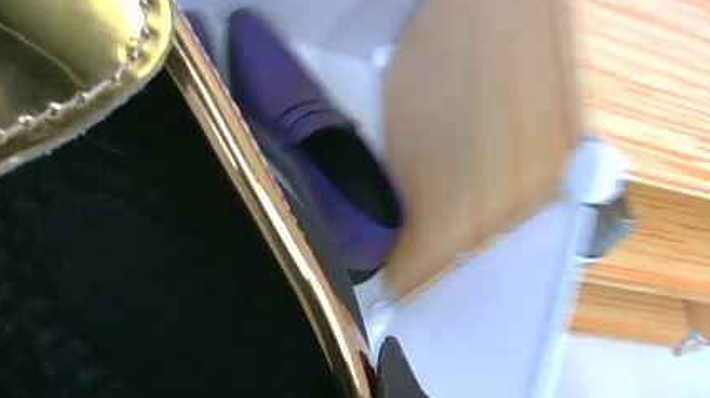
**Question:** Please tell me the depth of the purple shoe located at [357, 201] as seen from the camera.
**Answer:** approximately 59.3cm

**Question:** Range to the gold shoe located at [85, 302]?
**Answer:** approximately 13.3cm

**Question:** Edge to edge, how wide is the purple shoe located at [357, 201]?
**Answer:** approximately 6.5cm

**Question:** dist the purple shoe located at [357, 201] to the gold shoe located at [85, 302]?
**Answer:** approximately 46.8cm

